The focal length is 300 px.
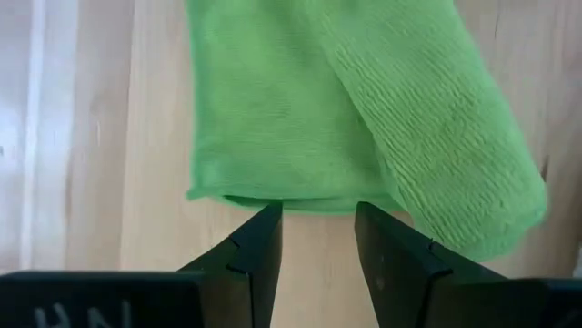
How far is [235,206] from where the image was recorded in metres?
0.177

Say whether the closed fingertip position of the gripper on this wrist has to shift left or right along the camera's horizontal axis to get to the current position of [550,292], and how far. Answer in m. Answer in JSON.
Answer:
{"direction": "right", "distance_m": 0.020}

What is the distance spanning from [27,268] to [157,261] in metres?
0.121

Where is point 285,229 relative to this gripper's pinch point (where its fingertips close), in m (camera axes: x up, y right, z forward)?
(-0.016, -0.015, 0.059)

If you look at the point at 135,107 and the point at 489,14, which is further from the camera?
the point at 135,107

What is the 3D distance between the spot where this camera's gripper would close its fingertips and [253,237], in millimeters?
41

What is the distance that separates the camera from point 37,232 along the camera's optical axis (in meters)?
0.221

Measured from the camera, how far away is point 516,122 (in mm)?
138

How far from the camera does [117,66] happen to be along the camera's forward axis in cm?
19.9

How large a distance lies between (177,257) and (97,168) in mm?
87

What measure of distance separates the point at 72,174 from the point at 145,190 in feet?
0.213

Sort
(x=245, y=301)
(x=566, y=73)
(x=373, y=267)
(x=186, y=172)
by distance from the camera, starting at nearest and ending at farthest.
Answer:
1. (x=245, y=301)
2. (x=373, y=267)
3. (x=566, y=73)
4. (x=186, y=172)

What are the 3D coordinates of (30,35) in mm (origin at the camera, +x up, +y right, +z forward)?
(99, -199, 221)

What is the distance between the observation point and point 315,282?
164 millimetres

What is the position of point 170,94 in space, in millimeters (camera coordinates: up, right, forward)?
(47, -79, 188)

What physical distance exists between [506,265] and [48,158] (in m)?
0.300

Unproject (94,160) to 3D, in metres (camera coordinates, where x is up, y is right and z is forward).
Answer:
(0.004, -0.141, 0.206)

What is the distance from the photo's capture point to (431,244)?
0.070 meters

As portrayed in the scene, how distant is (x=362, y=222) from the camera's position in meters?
0.098

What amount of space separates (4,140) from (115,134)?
0.360 feet

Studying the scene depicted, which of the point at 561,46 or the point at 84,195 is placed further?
the point at 84,195

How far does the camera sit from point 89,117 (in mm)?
206

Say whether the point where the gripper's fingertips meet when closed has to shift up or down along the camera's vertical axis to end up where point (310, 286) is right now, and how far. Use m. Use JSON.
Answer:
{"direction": "down", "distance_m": 0.048}

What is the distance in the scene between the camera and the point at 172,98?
18.8 centimetres

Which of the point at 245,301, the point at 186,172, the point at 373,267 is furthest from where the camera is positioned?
the point at 186,172

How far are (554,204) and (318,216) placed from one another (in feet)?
0.363

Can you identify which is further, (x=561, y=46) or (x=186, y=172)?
(x=186, y=172)
